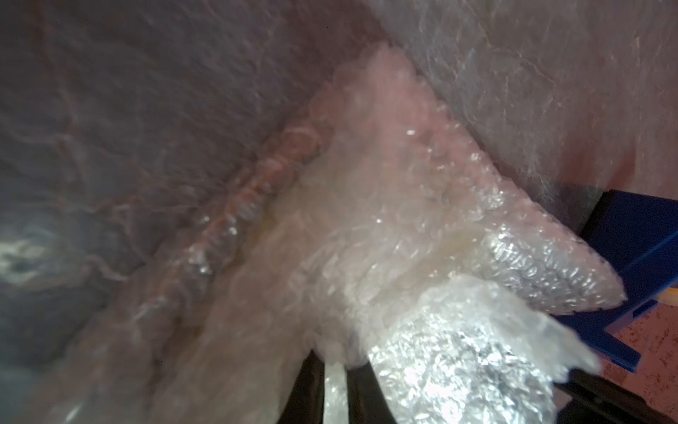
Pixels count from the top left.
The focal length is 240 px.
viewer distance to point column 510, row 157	0.144 meters.
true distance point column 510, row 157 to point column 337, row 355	0.144 meters.
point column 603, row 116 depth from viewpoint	0.197 meters.
